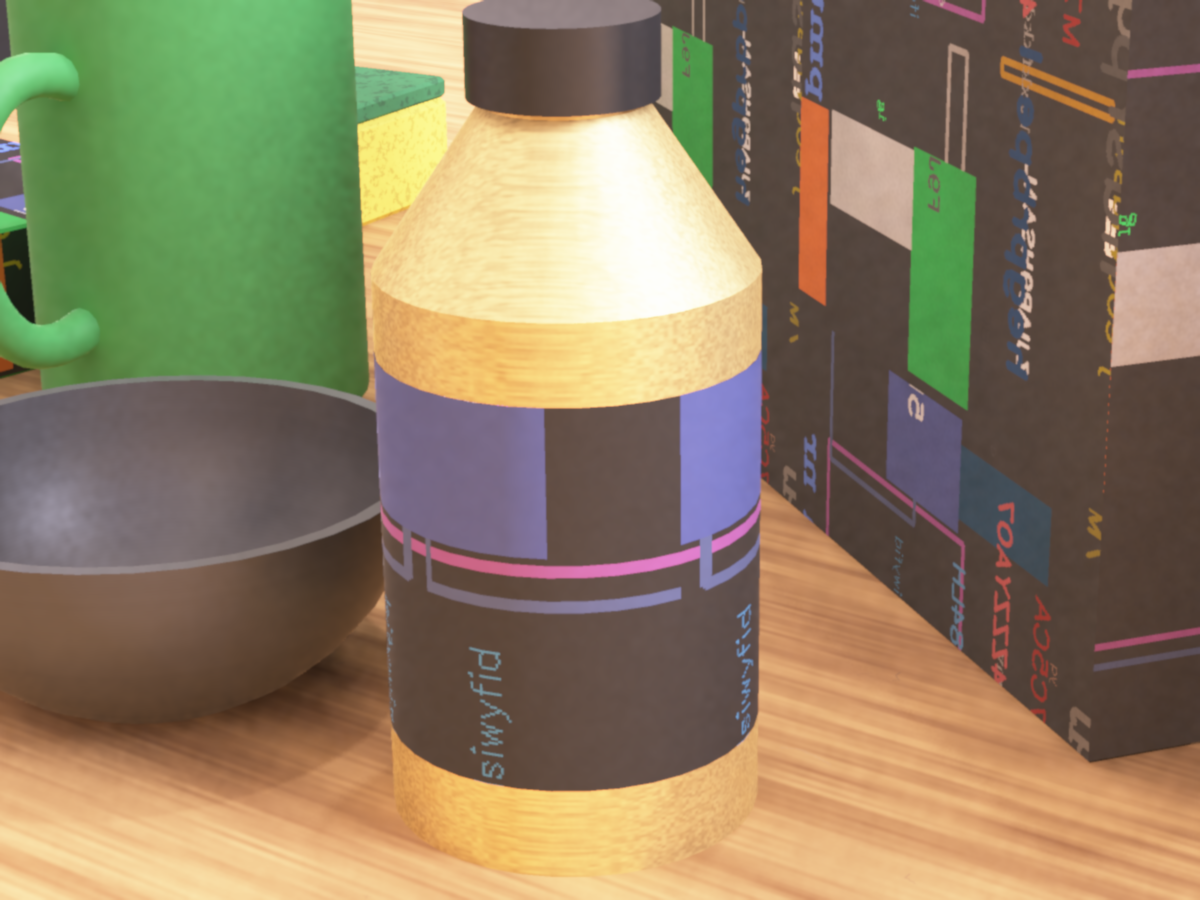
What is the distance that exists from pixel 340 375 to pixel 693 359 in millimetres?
241

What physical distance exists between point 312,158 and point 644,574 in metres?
0.228

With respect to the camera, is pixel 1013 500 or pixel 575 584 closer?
pixel 575 584

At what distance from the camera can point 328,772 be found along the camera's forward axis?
44.1cm

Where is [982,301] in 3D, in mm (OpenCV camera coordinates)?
(67, -26, 456)

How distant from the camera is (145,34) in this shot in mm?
565

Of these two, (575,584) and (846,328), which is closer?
(575,584)

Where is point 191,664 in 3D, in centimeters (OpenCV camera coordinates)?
(-6.8, 3.6, 43.3)

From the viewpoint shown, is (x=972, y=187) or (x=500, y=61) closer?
(x=500, y=61)

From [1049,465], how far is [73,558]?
190mm

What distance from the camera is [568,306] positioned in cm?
37.6

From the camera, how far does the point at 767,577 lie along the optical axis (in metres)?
0.518

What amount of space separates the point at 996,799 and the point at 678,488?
8.5 centimetres

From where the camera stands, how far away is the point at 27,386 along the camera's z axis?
2.090 feet

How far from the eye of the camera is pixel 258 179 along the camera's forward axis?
1.908 ft

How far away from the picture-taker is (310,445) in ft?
1.659

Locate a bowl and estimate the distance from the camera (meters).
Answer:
(181,505), 0.511 meters

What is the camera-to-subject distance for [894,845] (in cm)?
41.5
